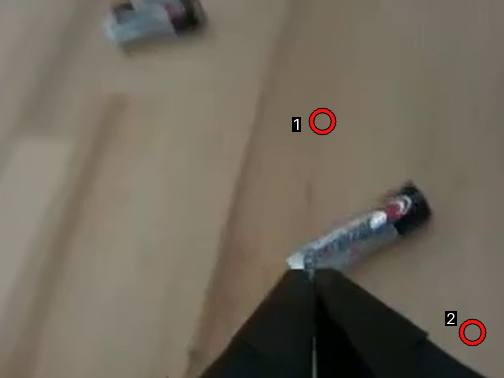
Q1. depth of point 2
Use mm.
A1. 166

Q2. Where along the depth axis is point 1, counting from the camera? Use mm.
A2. 222

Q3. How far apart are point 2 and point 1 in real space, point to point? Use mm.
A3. 98

